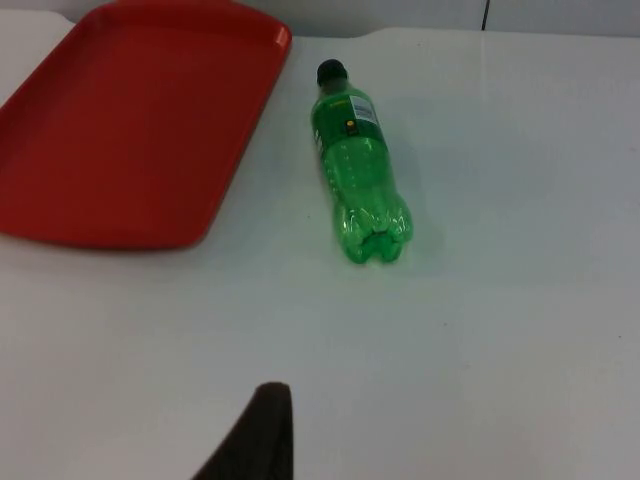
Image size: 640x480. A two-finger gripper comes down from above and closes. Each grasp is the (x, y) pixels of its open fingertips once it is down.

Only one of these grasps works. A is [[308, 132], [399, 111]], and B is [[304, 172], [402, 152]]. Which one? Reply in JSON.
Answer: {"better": "B", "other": "off_balance"}

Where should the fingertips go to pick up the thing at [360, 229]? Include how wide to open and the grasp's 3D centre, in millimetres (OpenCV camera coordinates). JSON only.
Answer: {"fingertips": [[311, 176], [400, 163]], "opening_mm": 78, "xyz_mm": [32, -76, 525]}

